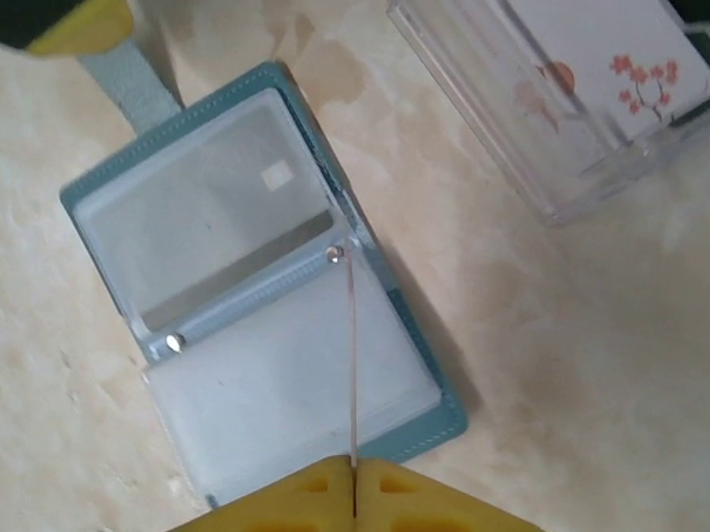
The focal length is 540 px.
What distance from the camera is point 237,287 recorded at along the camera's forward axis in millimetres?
205

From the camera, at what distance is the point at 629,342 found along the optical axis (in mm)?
197

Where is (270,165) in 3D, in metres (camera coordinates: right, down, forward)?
(-0.032, -0.037, 0.204)

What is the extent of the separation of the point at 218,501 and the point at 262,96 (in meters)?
0.150

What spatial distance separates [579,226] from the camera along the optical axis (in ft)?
0.651

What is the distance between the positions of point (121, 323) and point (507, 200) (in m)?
0.161

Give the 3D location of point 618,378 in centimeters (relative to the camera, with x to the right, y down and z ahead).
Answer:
(9.7, 4.2, 19.8)

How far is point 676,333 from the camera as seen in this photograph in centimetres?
19.5

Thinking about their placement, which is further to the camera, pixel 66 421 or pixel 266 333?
pixel 66 421

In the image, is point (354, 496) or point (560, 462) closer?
point (354, 496)

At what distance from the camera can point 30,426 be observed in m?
0.227

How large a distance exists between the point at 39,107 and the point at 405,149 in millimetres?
152

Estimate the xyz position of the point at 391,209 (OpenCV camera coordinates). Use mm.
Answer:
(14, -21, 207)

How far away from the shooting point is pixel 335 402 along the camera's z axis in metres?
0.190

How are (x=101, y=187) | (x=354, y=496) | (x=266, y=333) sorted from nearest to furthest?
(x=354, y=496) → (x=266, y=333) → (x=101, y=187)

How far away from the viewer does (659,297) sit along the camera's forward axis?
0.642 ft

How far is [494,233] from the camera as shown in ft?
0.664

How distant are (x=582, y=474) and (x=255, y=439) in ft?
0.402

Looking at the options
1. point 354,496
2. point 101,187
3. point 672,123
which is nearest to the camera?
point 354,496

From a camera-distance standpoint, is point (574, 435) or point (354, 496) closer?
point (354, 496)

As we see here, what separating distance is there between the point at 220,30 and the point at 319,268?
0.102m

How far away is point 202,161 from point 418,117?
83 millimetres

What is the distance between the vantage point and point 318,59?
8.25 inches
